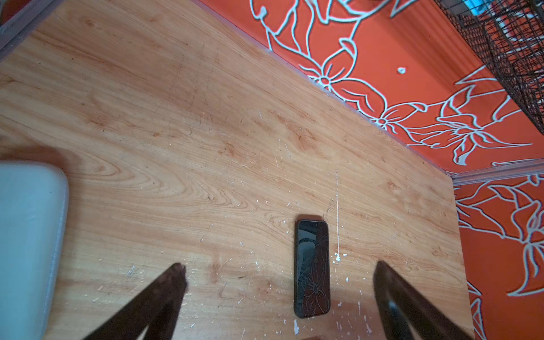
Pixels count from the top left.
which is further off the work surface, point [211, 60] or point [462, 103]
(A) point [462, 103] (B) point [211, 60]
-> (A)
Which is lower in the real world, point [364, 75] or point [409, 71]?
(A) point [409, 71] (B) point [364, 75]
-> (B)
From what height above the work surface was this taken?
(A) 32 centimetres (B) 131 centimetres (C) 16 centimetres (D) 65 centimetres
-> (A)
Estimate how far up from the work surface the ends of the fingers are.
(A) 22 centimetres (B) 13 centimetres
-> (A)
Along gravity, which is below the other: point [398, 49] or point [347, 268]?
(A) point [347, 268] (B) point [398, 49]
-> (A)
